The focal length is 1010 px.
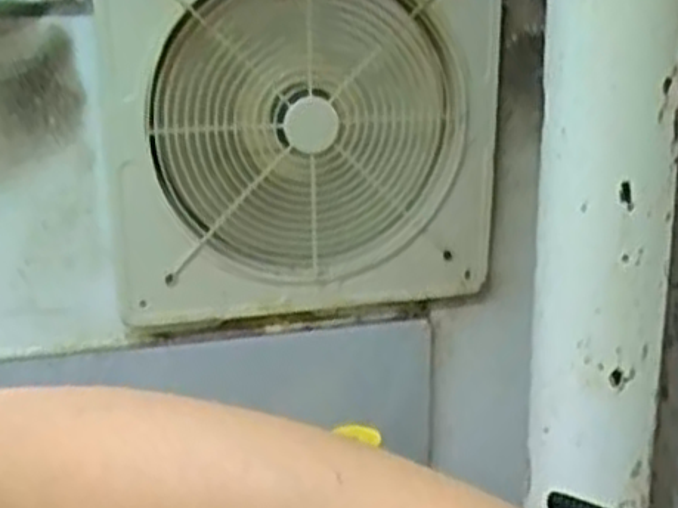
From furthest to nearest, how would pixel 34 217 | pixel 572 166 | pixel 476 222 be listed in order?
pixel 476 222
pixel 34 217
pixel 572 166

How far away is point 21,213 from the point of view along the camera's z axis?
36.37 inches

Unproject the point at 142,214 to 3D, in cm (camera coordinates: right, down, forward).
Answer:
(-17.8, -3.5, 91.7)

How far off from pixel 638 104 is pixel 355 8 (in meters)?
0.278

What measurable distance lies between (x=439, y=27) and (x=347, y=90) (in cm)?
10.4

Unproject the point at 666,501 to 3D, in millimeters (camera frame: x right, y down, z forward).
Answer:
(327, 247, 997)

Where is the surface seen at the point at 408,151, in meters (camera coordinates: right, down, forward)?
(0.068, -0.100, 0.982)

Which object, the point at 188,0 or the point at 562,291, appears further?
the point at 188,0

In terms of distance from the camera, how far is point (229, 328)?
995mm

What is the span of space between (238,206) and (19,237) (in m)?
0.205

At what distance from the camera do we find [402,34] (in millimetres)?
954

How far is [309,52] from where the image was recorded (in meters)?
0.968

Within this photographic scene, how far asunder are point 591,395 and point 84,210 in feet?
1.573

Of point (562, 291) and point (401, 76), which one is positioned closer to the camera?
point (562, 291)

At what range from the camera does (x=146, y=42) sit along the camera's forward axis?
2.919 feet

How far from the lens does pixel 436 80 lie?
3.180ft

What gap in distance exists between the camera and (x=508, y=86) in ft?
3.264

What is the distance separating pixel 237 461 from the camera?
0.742 ft

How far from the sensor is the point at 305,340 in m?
1.021

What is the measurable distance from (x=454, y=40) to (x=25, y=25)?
0.398 metres

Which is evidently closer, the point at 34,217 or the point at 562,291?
the point at 562,291

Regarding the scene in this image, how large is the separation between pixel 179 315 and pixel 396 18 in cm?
34.8

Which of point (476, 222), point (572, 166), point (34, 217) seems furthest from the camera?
point (476, 222)
